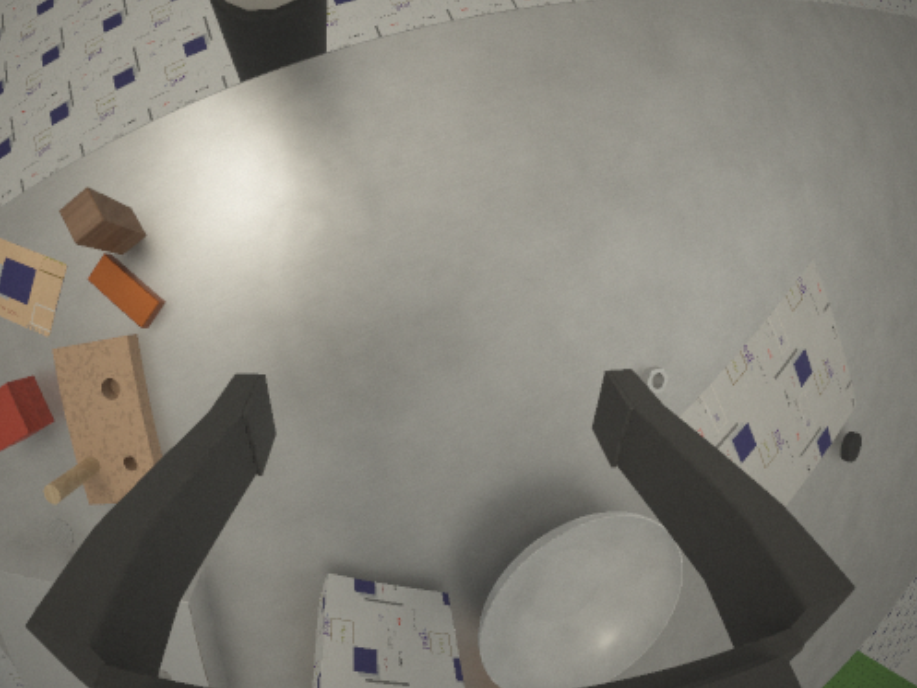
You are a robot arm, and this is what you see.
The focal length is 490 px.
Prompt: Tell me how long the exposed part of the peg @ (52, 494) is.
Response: 5.8 centimetres.

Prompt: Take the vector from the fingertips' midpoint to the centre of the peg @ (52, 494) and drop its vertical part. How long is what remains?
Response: 21.7 centimetres.

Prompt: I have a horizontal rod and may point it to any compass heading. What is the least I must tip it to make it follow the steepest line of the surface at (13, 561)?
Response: 90°.

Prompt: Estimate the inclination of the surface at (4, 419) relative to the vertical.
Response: 90°.

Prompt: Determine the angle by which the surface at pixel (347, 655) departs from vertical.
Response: 18°.

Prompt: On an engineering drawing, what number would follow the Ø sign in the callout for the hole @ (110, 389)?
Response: 1.5 centimetres.

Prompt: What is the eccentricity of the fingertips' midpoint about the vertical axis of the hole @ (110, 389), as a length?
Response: 18.4 centimetres.

